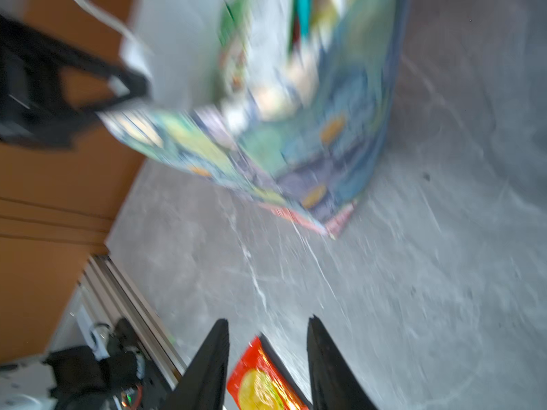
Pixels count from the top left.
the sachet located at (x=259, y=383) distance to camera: 32 cm
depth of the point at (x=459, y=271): 26 cm
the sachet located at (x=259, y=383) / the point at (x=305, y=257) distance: 17 cm
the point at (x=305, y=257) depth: 34 cm
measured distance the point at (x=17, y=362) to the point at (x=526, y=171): 105 cm
